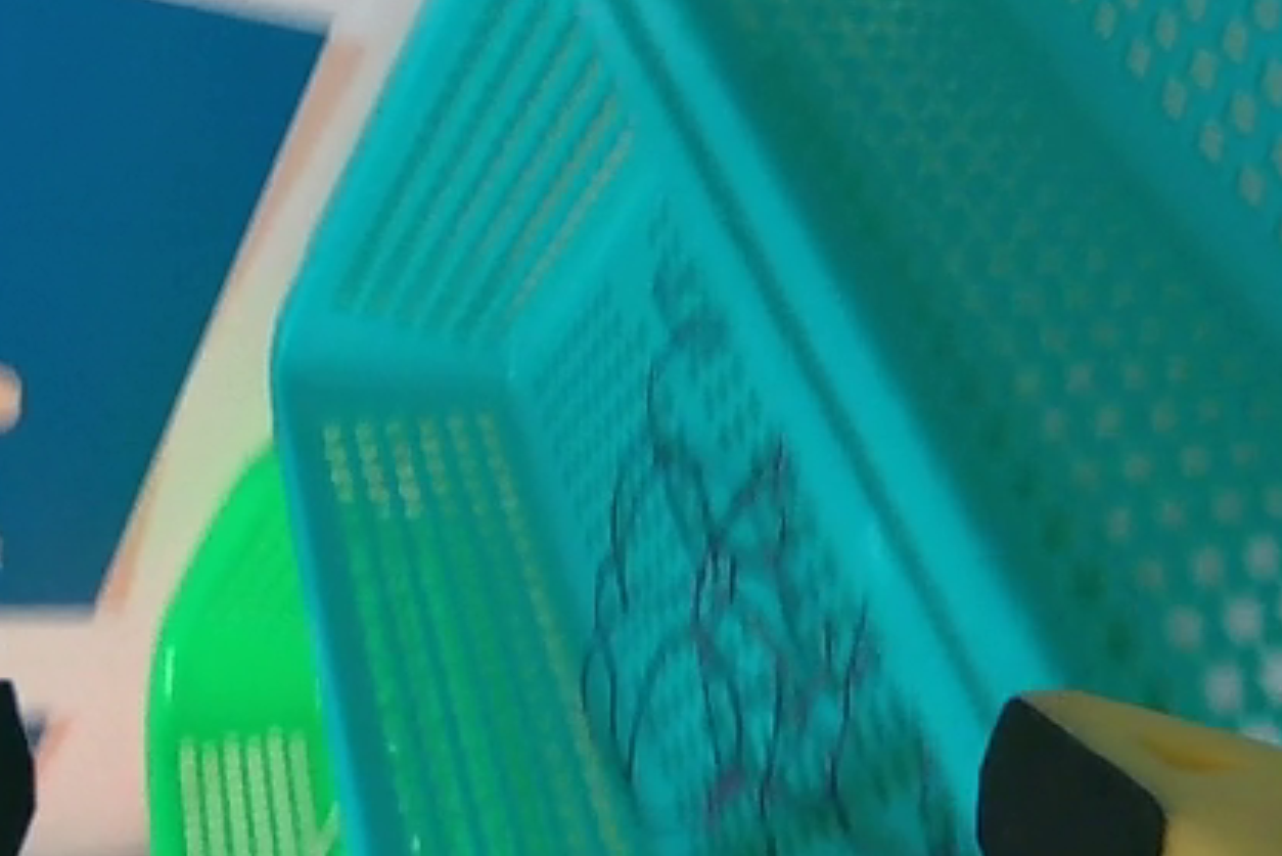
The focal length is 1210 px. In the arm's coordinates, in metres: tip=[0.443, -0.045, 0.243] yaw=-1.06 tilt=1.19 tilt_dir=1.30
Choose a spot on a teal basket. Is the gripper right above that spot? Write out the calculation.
Teal basket: at (660, 731)
Going straight down, the gripper lands: right of the image
Offset right in the image: about -0.280 m
Offset up in the image: about -0.032 m
Image right, in the arm's axes = (cos(yaw), sin(yaw)) = (cos(-1.06), sin(-1.06)) = (0.489, -0.872)
Image up, in the arm's axes = (-sin(yaw), cos(yaw)) = (0.872, 0.489)
Move = offset right * image right + offset up * image up = -0.280 * (0.489, -0.872) + (-0.032) * (0.872, 0.489) = (-0.165, 0.229) m
Goal = tip + move = (0.443, -0.045) + (-0.165, 0.229) = (0.278, 0.184) m
Distance to move = sqrt((-0.165)^2 + 0.229^2) = 0.282 m
Lined up (within 0.02 m)? 0.282 >= 0.02, so no
